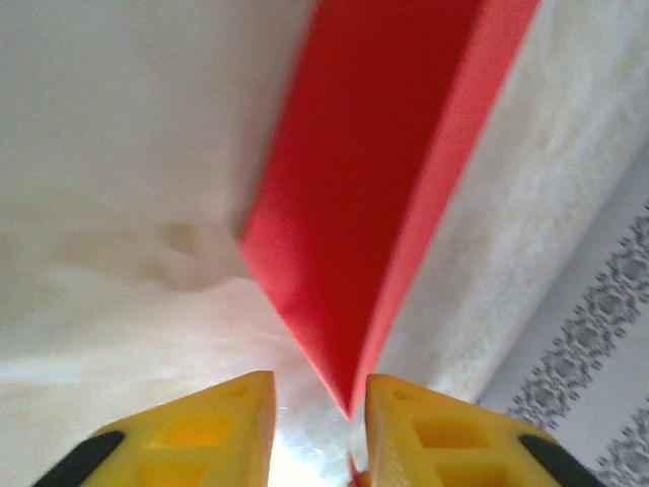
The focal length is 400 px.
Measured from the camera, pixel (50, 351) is 86 mm away.
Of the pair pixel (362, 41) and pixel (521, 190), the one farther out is pixel (521, 190).
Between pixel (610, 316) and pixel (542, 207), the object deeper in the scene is pixel (610, 316).
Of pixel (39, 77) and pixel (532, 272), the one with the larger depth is pixel (532, 272).
